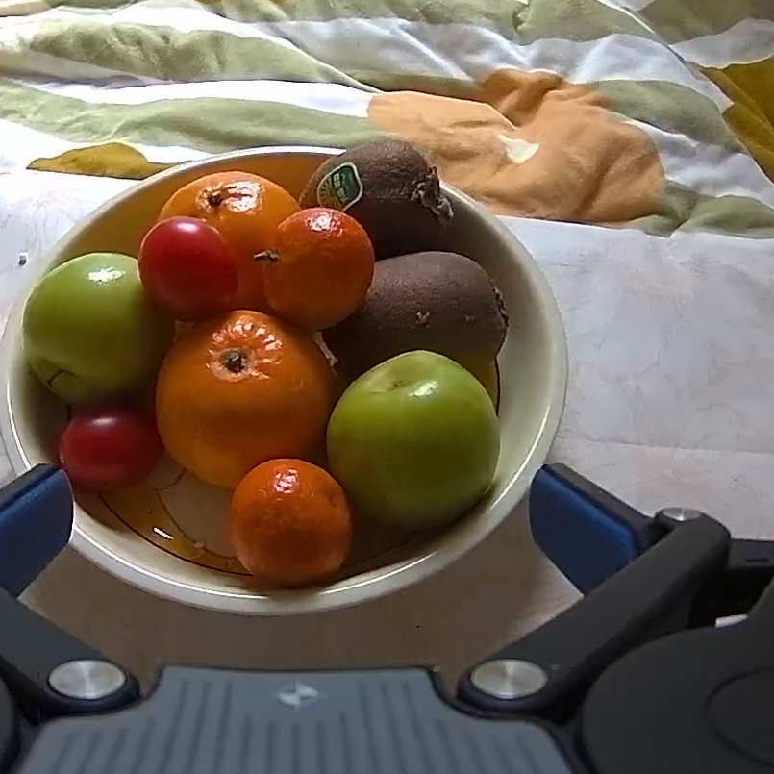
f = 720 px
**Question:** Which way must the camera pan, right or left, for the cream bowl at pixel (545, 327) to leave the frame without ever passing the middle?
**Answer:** left

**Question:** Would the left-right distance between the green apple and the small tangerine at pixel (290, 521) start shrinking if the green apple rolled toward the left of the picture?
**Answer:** yes

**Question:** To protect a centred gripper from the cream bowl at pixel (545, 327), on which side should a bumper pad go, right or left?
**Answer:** right

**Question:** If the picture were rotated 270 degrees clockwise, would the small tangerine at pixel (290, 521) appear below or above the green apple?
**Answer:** below

